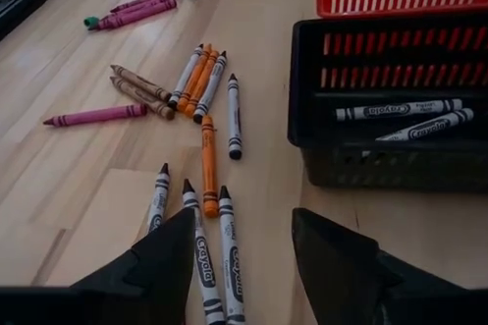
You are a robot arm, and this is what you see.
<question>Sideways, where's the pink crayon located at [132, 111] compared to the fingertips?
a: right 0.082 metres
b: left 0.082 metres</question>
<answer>b</answer>
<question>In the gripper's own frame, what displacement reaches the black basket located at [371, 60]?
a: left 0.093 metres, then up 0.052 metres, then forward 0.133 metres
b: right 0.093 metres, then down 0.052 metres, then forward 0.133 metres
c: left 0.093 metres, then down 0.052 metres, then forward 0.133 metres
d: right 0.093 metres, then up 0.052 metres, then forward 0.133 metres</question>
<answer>d</answer>
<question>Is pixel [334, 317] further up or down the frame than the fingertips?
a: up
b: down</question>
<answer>b</answer>
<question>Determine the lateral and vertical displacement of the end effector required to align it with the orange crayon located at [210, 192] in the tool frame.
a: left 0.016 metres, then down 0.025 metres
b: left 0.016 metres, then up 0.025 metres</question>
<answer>a</answer>
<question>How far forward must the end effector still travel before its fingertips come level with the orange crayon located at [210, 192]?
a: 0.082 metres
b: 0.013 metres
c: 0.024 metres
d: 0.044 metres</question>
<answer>a</answer>
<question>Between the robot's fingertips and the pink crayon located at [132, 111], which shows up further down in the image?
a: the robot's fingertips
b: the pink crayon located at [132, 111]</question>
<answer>a</answer>
